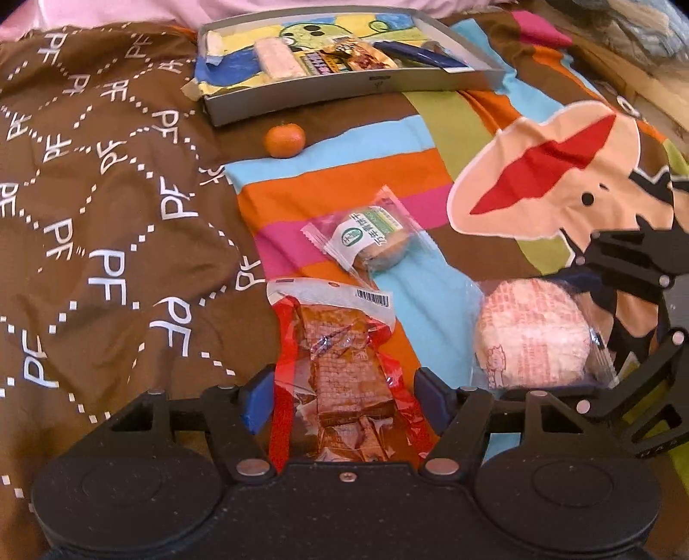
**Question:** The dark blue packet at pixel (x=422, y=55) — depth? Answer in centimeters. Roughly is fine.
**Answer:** 28

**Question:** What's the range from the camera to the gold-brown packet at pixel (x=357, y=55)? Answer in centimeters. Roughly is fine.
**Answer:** 28

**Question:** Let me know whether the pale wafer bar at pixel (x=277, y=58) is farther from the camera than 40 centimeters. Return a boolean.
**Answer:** False

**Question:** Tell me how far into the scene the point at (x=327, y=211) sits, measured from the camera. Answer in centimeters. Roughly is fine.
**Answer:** 23

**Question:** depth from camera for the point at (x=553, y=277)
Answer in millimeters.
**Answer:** 172

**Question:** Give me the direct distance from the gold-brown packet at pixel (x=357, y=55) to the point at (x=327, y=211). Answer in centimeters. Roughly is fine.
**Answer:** 21

